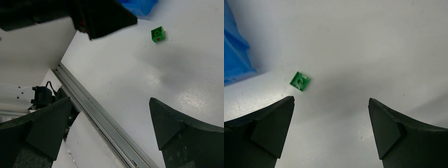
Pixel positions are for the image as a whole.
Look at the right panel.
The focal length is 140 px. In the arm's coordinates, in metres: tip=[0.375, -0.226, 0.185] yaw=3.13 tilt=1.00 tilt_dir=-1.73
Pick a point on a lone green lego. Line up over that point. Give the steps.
Lone green lego: pixel (299, 81)
Going straight down, the gripper lands at: (317, 99)
Gap right in the picture: about -0.039 m
Gap up in the picture: about 0.041 m
Picture right, in the arm's axes = (cos(yaw), sin(yaw)) = (cos(3.13), sin(3.13)) = (-1.000, 0.012)
Picture up, in the arm's axes = (-sin(yaw), cos(yaw)) = (-0.012, -1.000)
Move = gap right * picture right + gap up * picture up = -0.039 * (-1.000, 0.012) + 0.041 * (-0.012, -1.000) = (0.039, -0.041) m
New position = tip + move = (0.375, -0.226) + (0.039, -0.041) = (0.414, -0.267) m
Length of the move = sqrt(0.039^2 + (-0.041)^2) = 0.057 m
Already lined up (within 0.02 m)? 0.057 >= 0.02, so no
